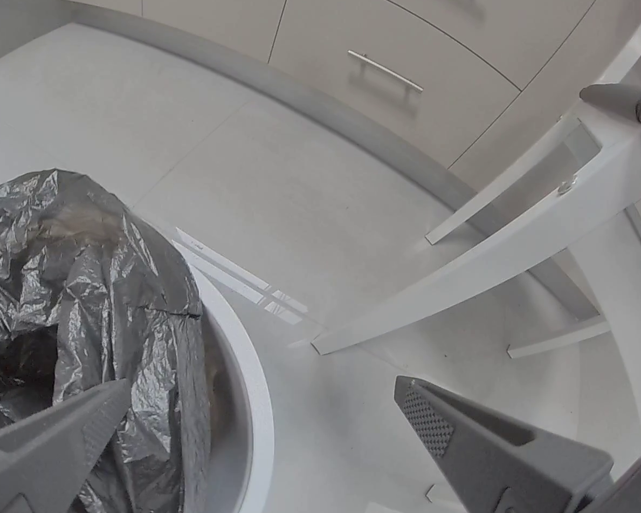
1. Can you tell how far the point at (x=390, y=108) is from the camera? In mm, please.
529 millimetres
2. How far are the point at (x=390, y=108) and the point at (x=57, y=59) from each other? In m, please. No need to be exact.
0.88 metres
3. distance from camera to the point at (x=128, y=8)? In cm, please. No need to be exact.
44 centimetres
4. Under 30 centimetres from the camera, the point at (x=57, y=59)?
No
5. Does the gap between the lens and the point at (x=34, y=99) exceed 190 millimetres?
Yes
